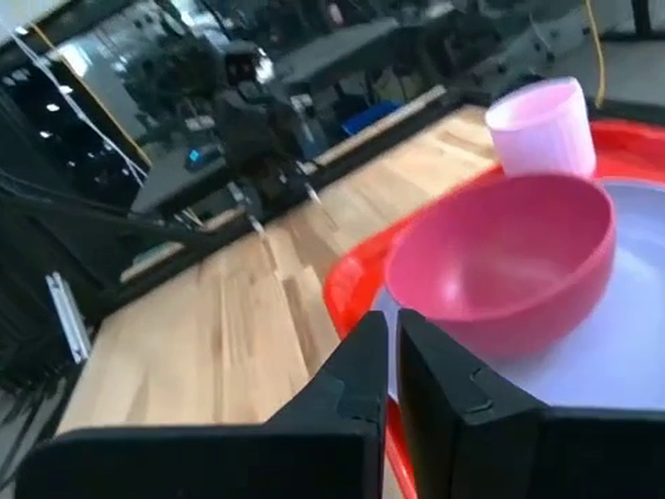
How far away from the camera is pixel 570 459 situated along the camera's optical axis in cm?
3.5

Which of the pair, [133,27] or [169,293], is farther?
[133,27]

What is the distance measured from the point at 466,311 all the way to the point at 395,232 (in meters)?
0.190

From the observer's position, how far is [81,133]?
338.4 cm

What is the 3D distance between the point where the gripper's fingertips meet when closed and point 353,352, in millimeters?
30

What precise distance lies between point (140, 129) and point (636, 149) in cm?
374.5

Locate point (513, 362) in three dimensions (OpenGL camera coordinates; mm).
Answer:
(123, -77, -299)

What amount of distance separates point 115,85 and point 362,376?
395.0cm

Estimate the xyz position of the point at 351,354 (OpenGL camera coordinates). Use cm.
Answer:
(0.3, -1.9, -7.9)

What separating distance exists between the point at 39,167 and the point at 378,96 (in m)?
2.379

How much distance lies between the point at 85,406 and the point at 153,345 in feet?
0.337

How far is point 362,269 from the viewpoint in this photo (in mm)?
494

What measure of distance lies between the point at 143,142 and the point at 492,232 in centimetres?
374.7

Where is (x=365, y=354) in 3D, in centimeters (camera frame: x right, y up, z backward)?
(0.6, -1.8, -7.9)

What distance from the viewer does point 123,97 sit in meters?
3.476

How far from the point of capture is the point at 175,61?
0.579 meters

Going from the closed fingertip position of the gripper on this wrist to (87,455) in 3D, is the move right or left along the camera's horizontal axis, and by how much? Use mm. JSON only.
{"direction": "left", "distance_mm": 33}

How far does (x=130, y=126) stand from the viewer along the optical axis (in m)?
3.538

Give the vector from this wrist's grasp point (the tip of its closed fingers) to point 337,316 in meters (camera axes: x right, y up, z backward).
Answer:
(-0.009, -0.043, -0.309)

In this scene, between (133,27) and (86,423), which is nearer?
(86,423)

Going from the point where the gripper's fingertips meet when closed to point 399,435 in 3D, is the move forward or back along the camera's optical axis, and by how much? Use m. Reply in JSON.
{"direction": "forward", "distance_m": 0.181}

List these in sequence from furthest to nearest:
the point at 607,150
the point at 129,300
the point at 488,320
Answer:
the point at 129,300, the point at 607,150, the point at 488,320

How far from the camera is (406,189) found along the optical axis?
0.620 m

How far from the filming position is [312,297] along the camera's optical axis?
50.6 cm

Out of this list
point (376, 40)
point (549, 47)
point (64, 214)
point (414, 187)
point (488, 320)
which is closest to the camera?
point (488, 320)

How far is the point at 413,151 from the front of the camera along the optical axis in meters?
0.718

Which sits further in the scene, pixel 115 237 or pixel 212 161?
pixel 212 161
